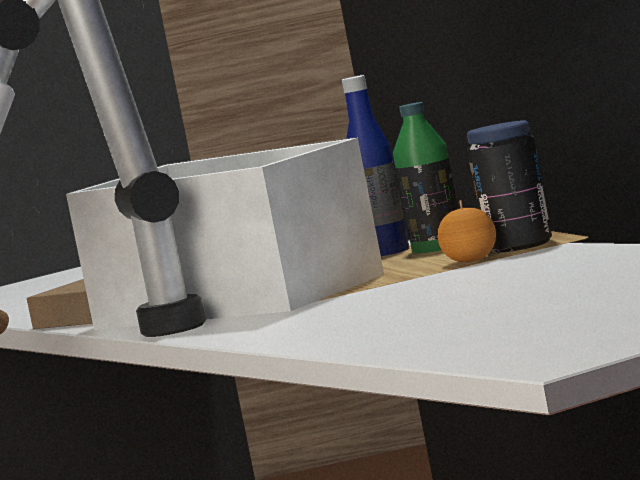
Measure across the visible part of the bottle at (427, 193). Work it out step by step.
True size ≈ 18.7 cm
Opposite edges: (410, 104), (438, 250)
Size in the image = √((438 - 410)² + (250 - 104)²) = 149 px
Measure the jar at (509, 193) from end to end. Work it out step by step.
True size ≈ 15.3 cm
Opposite edges: (496, 124), (520, 249)
Size in the image = √((520 - 496)² + (249 - 124)²) = 127 px
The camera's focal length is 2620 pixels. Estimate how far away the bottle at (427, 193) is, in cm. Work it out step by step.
Depth = focal length · true size / size in the image = 2620 · 18.7 / 149 = 328.8 cm
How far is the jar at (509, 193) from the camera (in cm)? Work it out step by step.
Depth = focal length · true size / size in the image = 2620 · 15.3 / 127 = 315.6 cm
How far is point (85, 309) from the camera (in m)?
3.27
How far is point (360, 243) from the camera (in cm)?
315.6
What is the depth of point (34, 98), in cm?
393.8
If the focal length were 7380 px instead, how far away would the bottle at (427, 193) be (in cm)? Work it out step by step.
Depth = focal length · true size / size in the image = 7380 · 18.7 / 149 = 926.2 cm
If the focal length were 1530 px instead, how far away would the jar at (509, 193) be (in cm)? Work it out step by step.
Depth = focal length · true size / size in the image = 1530 · 15.3 / 127 = 184.3 cm
